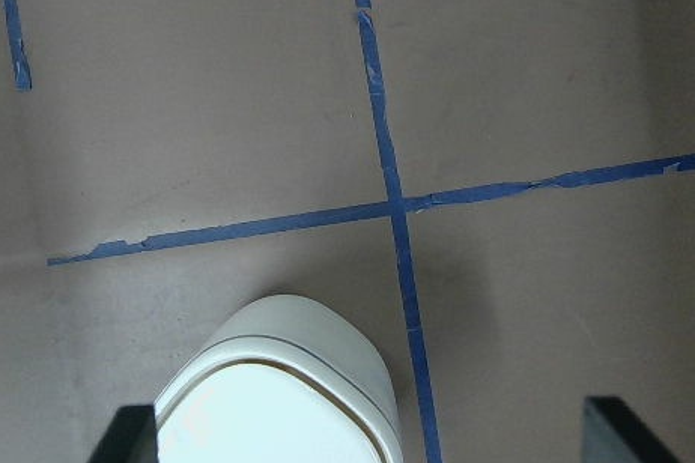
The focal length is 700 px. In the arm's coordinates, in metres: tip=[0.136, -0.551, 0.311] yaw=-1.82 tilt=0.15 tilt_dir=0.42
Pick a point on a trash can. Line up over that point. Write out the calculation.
Trash can: pixel (273, 438)
Going straight down, the gripper lands at: (376, 252)
Error right in the image: about -0.051 m
Error up in the image: about -0.075 m
Image right, in the arm's axes = (cos(yaw), sin(yaw)) = (cos(-1.82), sin(-1.82)) = (-0.247, -0.969)
Image up, in the arm's axes = (-sin(yaw), cos(yaw)) = (0.969, -0.247)
Move = error right * image right + error up * image up = -0.051 * (-0.247, -0.969) + (-0.075) * (0.969, -0.247) = (-0.060, 0.068) m
New position = tip + move = (0.136, -0.551) + (-0.060, 0.068) = (0.076, -0.483) m
Length of the move = sqrt((-0.060)^2 + 0.068^2) = 0.091 m
Lined up before the move (within 0.02 m)? 0.091 >= 0.02, so no
